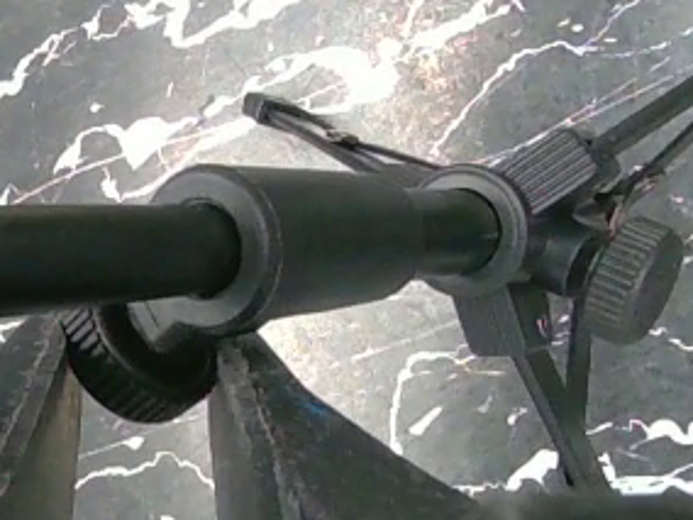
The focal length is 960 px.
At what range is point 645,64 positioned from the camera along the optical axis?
25.8 centimetres

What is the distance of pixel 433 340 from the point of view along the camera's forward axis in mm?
274

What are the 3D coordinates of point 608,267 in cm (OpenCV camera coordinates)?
(4.3, 0.1, 17.2)

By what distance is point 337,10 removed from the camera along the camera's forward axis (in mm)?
286

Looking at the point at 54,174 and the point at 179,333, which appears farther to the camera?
the point at 54,174

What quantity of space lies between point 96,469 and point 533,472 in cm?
13.7

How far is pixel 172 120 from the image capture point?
0.303m

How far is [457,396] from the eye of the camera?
0.889 ft

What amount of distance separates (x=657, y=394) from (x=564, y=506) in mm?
230

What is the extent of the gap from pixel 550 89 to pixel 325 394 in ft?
0.343

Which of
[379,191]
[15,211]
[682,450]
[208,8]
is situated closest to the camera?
[15,211]

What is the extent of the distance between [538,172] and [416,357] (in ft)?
0.371

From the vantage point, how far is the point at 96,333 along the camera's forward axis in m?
0.117

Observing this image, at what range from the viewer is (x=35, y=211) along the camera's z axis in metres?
0.086

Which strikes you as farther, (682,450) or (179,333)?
(682,450)

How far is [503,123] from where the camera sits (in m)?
0.269

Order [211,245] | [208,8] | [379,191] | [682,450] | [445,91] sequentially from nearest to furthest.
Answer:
[211,245]
[379,191]
[682,450]
[445,91]
[208,8]

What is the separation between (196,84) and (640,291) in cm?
17.1

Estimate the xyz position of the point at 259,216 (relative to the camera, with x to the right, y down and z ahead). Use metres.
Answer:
(-0.010, -0.005, 0.109)

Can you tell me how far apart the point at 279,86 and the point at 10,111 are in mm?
104

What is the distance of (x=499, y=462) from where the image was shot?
267 millimetres

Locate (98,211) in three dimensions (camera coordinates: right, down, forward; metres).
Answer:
(-0.025, -0.005, 0.093)
